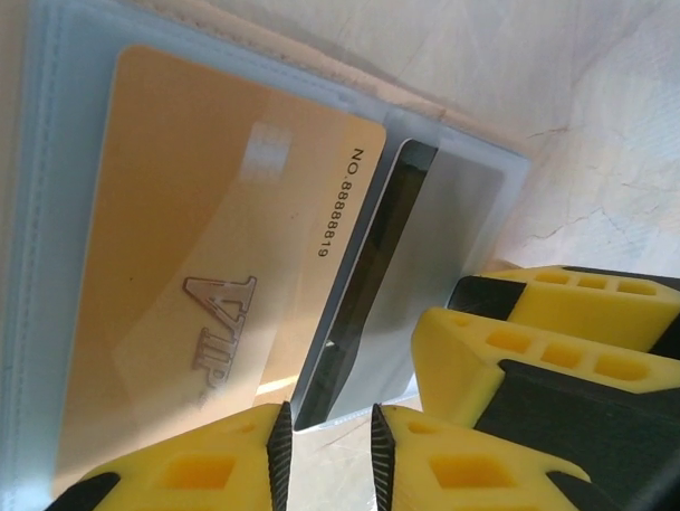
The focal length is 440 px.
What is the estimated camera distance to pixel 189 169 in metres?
0.07

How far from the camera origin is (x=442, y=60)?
0.352ft

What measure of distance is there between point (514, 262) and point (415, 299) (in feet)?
0.24

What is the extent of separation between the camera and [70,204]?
6.4 cm

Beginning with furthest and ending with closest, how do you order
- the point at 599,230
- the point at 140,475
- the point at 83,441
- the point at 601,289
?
the point at 599,230 > the point at 601,289 > the point at 83,441 > the point at 140,475

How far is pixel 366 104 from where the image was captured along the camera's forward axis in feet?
0.32

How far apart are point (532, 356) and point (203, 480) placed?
75mm

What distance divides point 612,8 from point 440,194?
91mm

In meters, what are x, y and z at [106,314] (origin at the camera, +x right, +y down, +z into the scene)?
(-0.039, 0.010, 0.072)

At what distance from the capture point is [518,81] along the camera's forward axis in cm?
13.1

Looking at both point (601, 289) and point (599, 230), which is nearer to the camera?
point (601, 289)

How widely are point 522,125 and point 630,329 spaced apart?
0.07 metres

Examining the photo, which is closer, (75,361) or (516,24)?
(75,361)

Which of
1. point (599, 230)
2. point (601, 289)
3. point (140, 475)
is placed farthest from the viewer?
point (599, 230)

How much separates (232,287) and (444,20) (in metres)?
0.08

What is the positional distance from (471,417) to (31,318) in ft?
0.30

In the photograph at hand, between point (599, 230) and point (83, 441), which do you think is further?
point (599, 230)

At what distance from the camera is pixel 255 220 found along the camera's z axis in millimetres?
83

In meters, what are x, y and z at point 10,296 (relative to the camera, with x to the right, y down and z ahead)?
(-0.052, 0.006, 0.067)

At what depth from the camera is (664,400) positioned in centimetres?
8.3

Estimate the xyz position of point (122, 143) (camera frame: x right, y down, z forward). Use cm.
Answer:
(-3.1, -1.6, 6.2)

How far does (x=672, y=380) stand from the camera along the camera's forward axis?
0.09m

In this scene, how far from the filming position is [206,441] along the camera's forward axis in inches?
2.79
